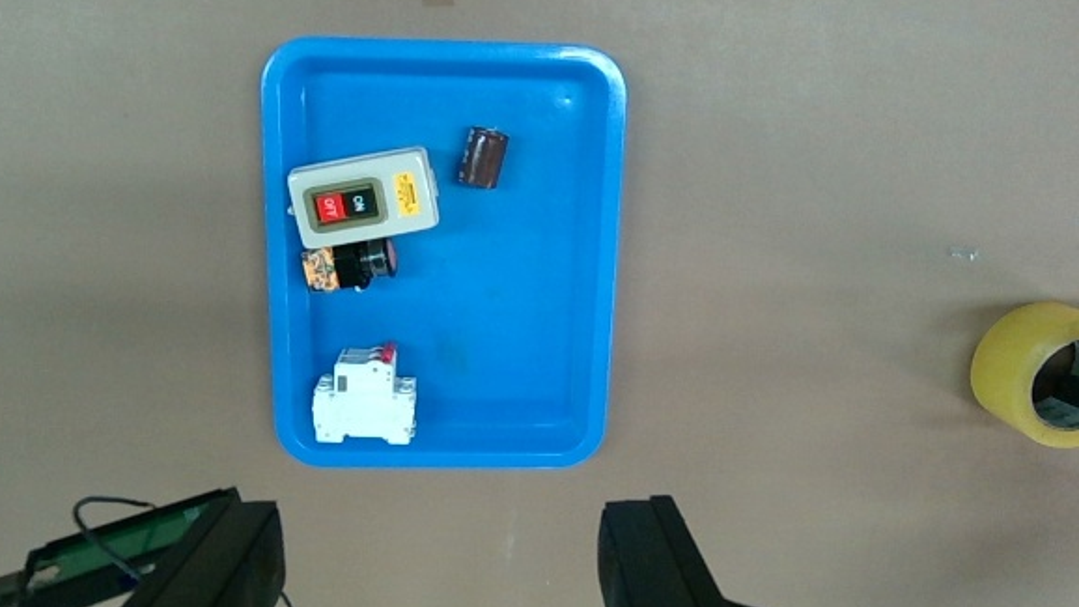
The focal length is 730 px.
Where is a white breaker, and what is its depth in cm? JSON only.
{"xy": [364, 402], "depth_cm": 56.1}
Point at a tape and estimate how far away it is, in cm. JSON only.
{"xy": [1025, 374], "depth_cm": 57.1}
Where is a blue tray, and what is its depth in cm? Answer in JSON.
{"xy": [579, 277], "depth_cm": 58.1}
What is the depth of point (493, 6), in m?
0.54
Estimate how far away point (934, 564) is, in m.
0.66
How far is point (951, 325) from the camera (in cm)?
61.1
